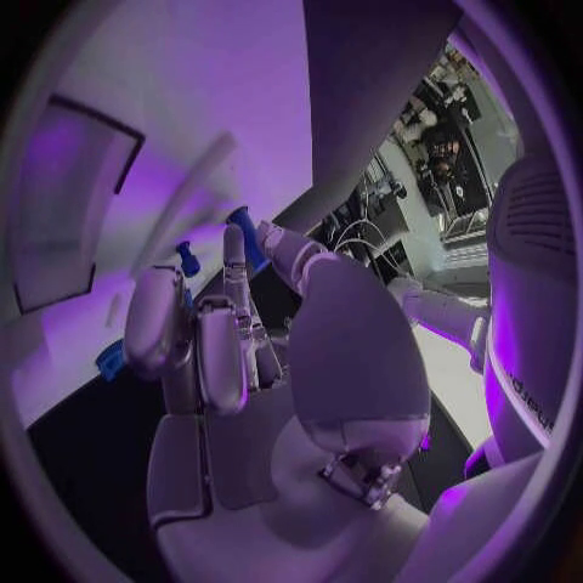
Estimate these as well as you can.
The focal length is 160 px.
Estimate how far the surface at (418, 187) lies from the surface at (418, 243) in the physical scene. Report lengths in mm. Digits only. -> 824
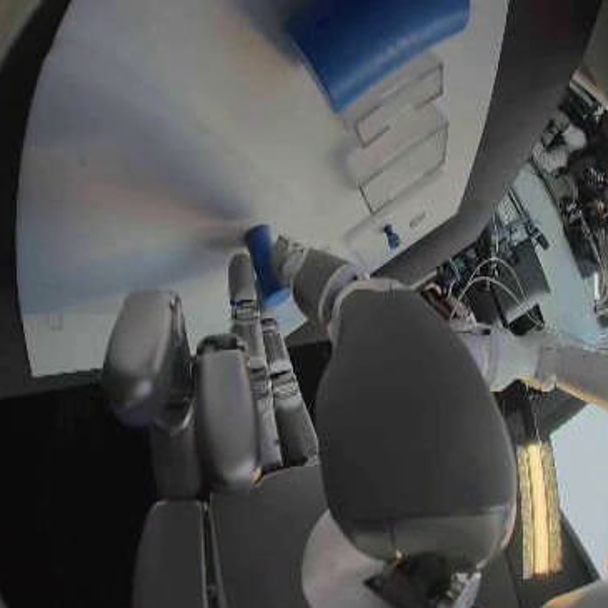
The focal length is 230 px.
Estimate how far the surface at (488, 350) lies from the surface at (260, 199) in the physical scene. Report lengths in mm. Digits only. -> 407
